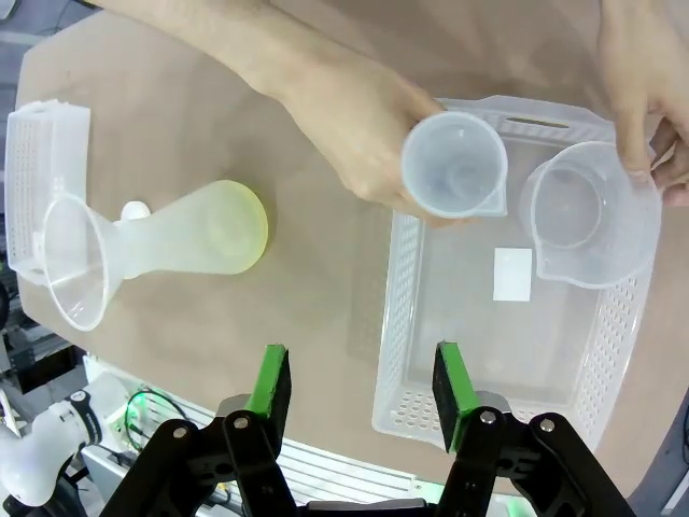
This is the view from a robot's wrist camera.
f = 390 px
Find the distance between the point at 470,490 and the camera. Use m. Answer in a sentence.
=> The z-distance from the camera to the point at 470,490 is 0.081 meters.
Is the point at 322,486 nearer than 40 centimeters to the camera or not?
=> No
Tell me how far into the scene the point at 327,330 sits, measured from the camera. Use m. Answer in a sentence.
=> The point at 327,330 appears at a camera distance of 0.421 meters.
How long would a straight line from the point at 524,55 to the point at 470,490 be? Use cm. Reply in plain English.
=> Straight-line distance, the point at 524,55 to the point at 470,490: 35.8 centimeters.
